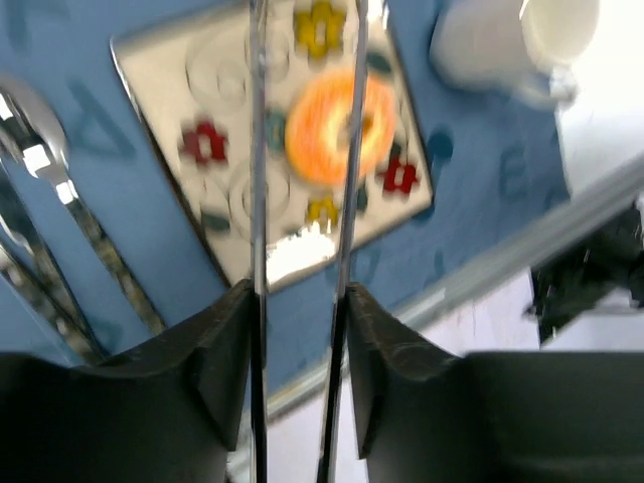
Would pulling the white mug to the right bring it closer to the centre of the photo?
no
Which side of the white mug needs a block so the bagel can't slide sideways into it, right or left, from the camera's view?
left
